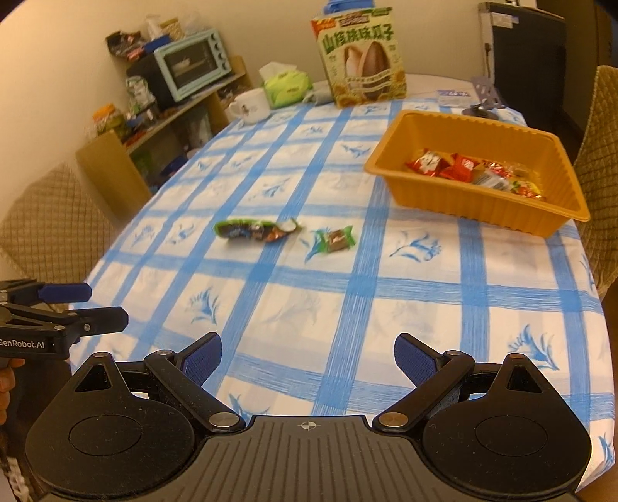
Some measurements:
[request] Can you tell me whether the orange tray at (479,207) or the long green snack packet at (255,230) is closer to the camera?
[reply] the orange tray
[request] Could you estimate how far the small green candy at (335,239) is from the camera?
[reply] 33.0 cm
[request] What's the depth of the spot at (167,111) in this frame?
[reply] 105.3 cm
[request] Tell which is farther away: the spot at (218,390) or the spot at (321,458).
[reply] the spot at (218,390)
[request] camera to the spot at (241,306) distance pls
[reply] 31.7 cm
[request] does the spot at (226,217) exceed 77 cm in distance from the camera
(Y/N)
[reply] N
